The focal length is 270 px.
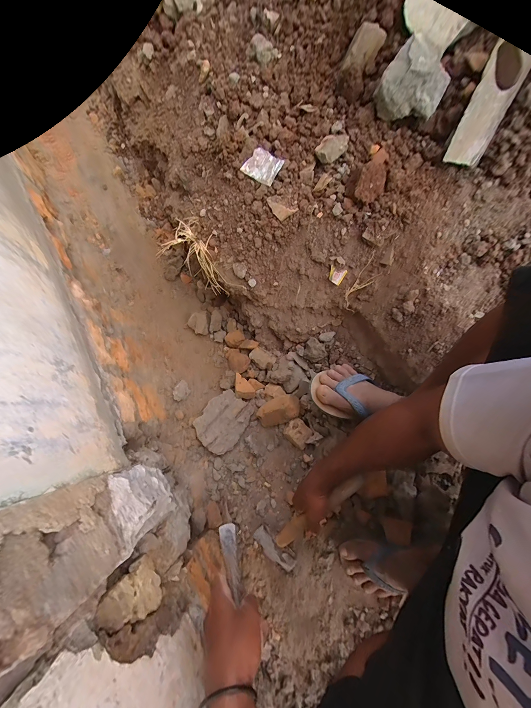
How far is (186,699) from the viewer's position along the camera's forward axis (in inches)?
13.77

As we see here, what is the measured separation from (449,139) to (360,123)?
17.0 cm

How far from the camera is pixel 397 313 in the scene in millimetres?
550

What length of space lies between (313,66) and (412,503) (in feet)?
3.249

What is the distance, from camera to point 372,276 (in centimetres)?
55.6

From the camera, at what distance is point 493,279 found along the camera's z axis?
20.35 inches

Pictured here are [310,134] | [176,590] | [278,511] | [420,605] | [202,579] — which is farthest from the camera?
[278,511]

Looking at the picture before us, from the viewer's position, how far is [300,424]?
66.4cm

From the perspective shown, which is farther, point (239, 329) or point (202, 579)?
point (239, 329)

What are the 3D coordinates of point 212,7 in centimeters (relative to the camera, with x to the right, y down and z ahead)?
(-13.6, -88.9, 70.0)

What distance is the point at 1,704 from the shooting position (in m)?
0.189

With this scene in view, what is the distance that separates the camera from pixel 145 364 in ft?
2.530

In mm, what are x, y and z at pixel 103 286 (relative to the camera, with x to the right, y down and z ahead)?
(-495, -205, 833)

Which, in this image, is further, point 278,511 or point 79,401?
point 278,511

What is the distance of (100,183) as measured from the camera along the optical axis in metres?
0.965

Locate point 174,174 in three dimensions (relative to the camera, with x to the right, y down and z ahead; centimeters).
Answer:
(-23.8, -47.1, 71.6)

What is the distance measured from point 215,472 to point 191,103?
0.926 m

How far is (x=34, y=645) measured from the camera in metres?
0.186

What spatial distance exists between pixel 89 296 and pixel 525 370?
0.828m

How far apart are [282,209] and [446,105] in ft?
1.134

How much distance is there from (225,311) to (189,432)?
13.57 inches

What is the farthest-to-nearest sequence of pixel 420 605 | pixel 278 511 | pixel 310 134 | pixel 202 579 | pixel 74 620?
pixel 278 511 > pixel 310 134 > pixel 202 579 > pixel 420 605 > pixel 74 620

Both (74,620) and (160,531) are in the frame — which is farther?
(160,531)
